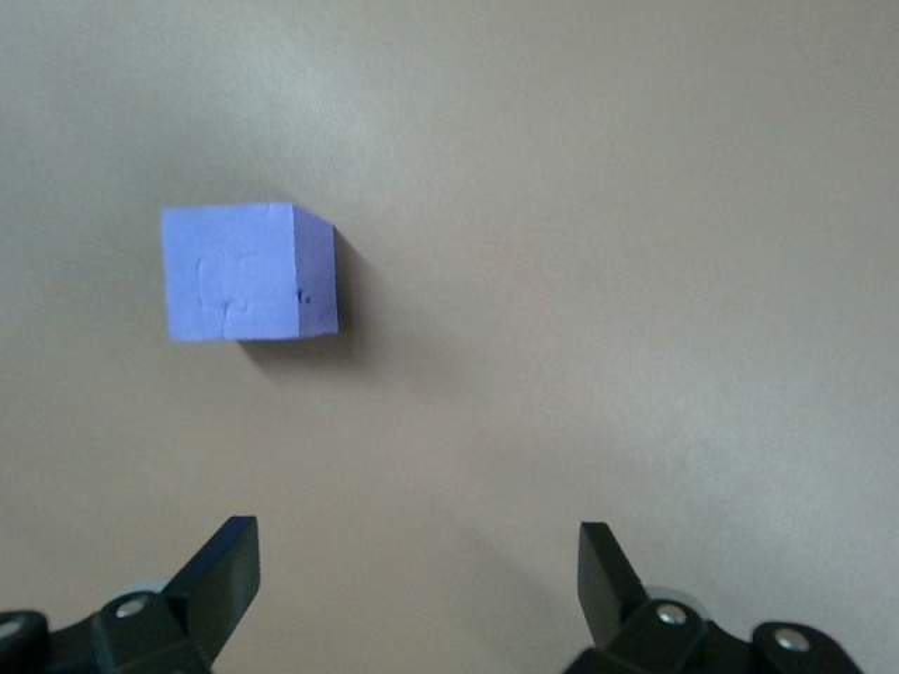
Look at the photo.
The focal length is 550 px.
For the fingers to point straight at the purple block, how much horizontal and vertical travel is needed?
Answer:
I'd say 7.9 centimeters left and 8.9 centimeters up.
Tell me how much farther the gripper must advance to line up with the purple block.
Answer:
Still 7.9 centimeters.
